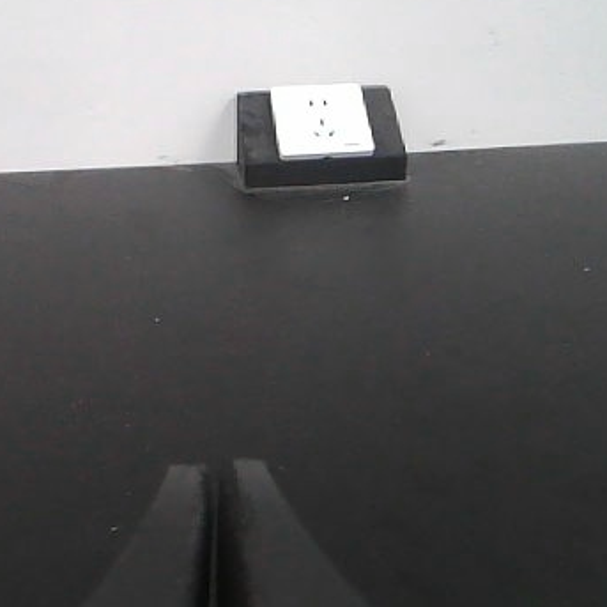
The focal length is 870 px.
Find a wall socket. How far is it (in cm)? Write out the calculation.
Position in the image: (322, 121)
Edge pixels: (275, 123), (367, 118)
Span in pixels = sqrt((367 - 275)^2 + (123 - 118)^2) = 92 px
Physical span: about 8.7 cm
Depth = focal length * physical span / span in pixels = 870 * 8.7 / 92 = 82.3 cm
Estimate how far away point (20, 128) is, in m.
0.847
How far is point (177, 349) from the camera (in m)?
0.494
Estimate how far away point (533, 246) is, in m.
0.633
